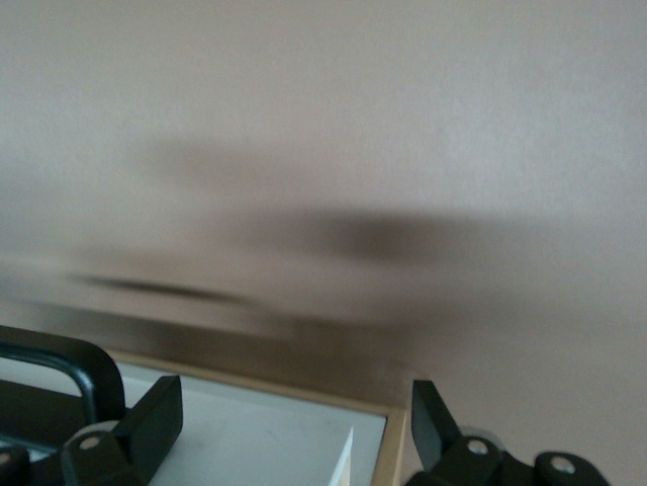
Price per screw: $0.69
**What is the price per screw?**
$0.69 per screw

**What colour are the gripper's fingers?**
The gripper's fingers are black.

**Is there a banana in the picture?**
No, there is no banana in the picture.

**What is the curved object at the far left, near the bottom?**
A black handle

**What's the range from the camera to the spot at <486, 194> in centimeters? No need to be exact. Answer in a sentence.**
In camera coordinates, the spot at <486, 194> has a depth of 24 centimetres.

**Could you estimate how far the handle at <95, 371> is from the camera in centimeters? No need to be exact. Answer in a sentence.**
The scene depth at the handle at <95, 371> is 19 centimetres.

